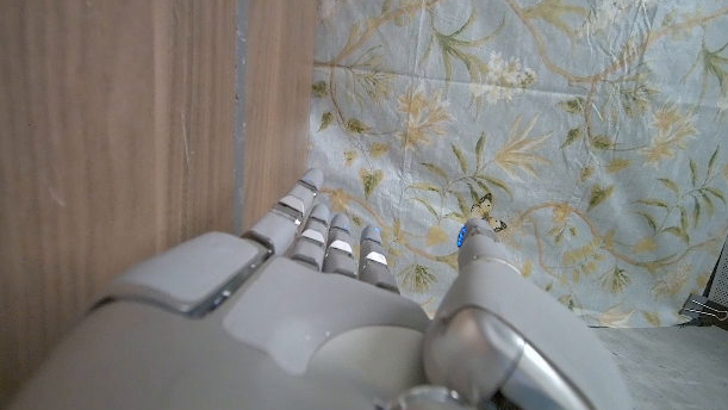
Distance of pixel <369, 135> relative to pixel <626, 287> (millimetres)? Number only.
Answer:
626
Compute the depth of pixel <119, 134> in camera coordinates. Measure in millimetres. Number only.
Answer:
118
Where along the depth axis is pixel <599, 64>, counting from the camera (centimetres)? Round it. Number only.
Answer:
43
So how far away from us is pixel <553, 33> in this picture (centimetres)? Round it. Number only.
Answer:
42
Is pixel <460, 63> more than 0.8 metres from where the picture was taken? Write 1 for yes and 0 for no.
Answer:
0
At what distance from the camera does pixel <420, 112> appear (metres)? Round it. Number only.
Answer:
0.46
